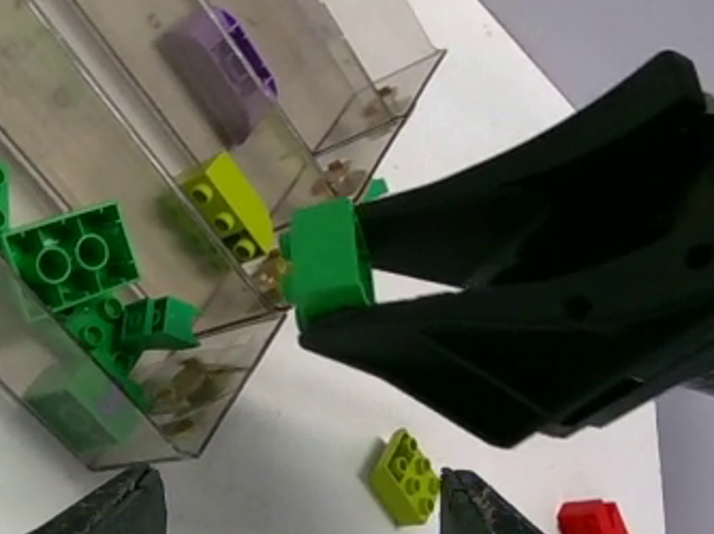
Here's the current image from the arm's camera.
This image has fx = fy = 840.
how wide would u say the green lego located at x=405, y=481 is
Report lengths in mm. 36
